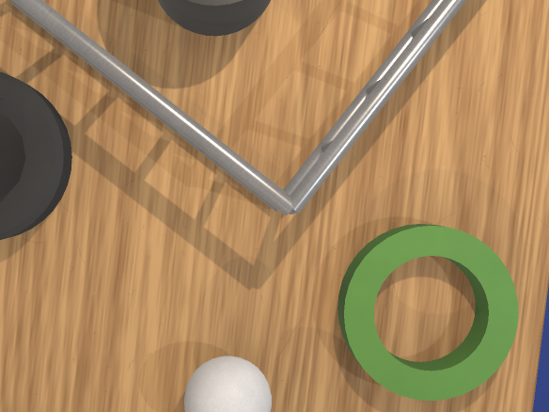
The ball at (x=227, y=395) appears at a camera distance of 43.5 centimeters.
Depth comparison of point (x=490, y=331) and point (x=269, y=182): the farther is point (x=490, y=331).
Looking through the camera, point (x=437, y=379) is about 47.7 centimeters away.
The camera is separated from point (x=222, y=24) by 45.1 centimeters.
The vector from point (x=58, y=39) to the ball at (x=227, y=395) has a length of 25.6 centimeters.
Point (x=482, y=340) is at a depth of 47.9 centimeters.
